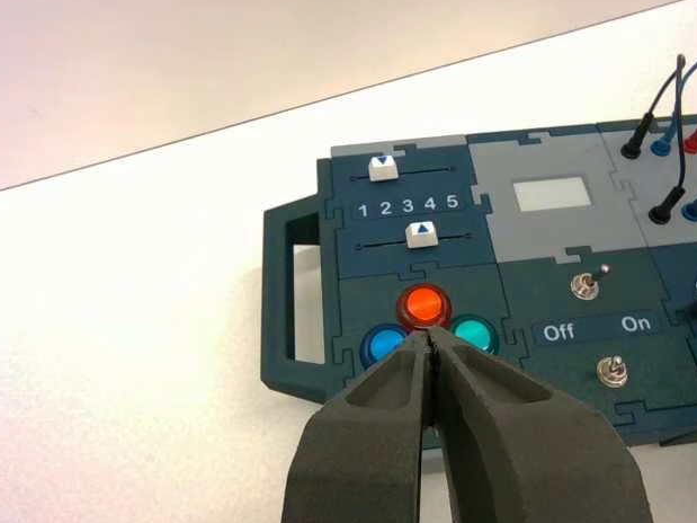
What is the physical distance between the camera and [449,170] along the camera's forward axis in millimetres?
337

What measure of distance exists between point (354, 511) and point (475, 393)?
3.4 centimetres

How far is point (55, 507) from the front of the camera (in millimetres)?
337

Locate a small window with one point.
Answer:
(551, 195)

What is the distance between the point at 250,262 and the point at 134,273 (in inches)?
3.76

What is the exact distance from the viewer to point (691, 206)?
29.7 centimetres

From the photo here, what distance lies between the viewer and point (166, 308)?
40.2cm

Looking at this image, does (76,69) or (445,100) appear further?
(445,100)

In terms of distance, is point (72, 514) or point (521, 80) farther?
point (521, 80)

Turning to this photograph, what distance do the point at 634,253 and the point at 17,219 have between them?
50.2 centimetres

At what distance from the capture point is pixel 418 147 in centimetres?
35.0

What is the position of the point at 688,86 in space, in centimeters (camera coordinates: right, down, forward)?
(35.0, -18.1, 46.9)

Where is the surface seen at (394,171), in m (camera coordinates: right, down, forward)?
(0.032, -0.060, 0.329)

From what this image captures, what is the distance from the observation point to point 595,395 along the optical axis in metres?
0.253

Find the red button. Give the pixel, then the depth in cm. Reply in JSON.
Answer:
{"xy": [423, 307], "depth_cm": 28.0}

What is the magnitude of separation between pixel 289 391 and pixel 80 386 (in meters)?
0.188

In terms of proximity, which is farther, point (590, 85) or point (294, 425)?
point (590, 85)

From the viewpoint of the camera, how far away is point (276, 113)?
0.498 m

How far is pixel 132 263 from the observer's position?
42.5cm
